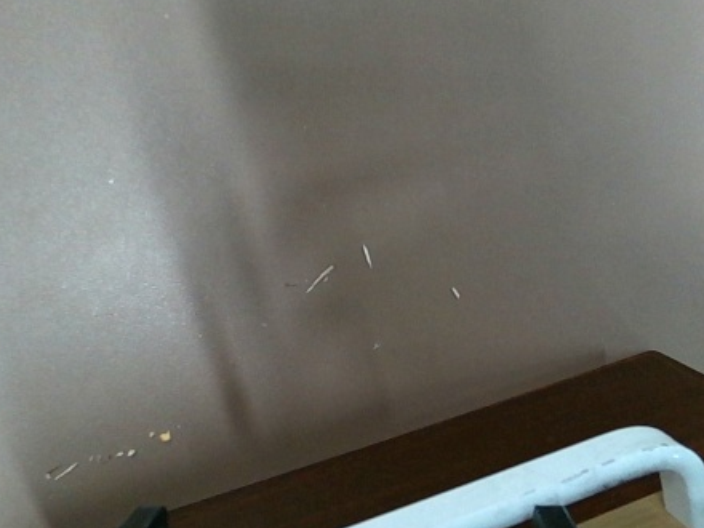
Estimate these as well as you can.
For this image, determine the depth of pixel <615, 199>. Approx. 0.305 m.
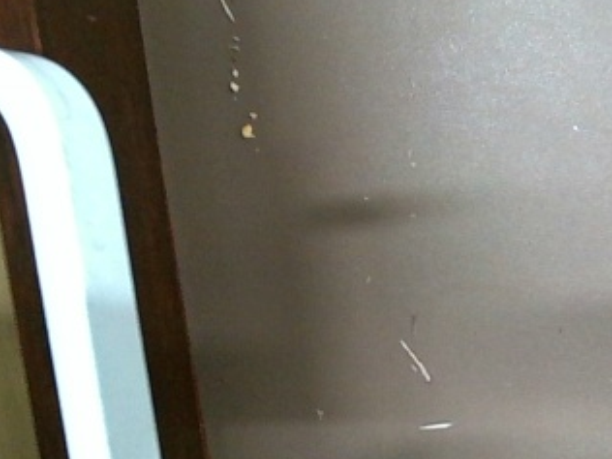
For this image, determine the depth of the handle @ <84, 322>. Approx. 0.117 m.
